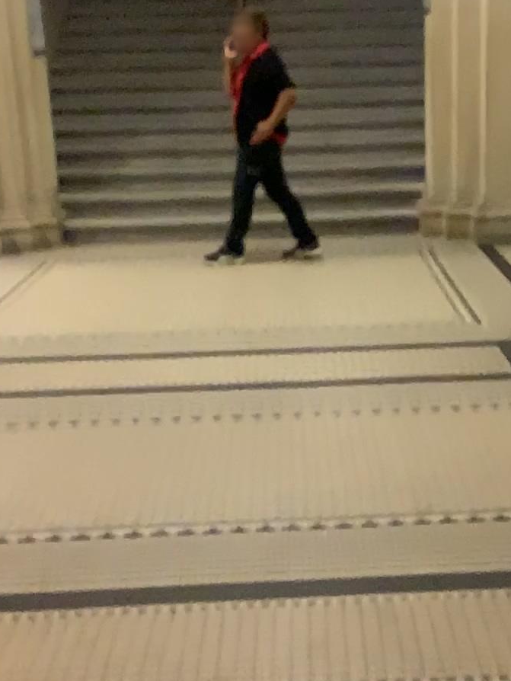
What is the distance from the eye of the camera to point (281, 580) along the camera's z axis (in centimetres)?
327

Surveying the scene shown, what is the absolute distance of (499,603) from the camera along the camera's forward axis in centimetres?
307

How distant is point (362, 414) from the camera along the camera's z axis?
459 centimetres

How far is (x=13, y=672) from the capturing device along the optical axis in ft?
9.37

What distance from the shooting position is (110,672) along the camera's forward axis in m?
2.83

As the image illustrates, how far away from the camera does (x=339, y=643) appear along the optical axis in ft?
9.54

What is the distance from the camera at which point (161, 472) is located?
4.11 m
